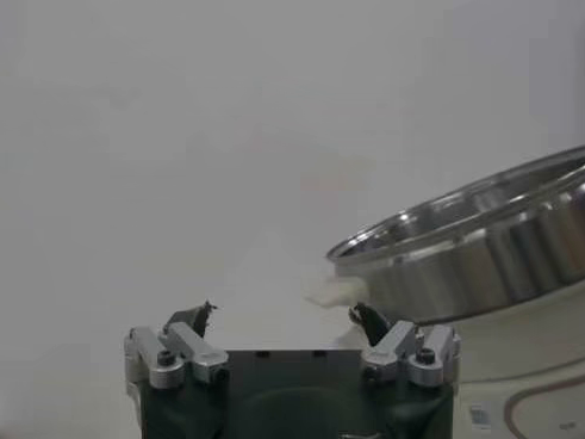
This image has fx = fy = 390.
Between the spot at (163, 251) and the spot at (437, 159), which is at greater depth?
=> the spot at (437, 159)
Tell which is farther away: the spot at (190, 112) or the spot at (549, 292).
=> the spot at (190, 112)
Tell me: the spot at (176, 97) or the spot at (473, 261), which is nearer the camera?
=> the spot at (473, 261)
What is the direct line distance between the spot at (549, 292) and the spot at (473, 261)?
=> about 5.4 cm
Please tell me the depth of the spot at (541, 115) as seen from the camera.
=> about 82.9 cm
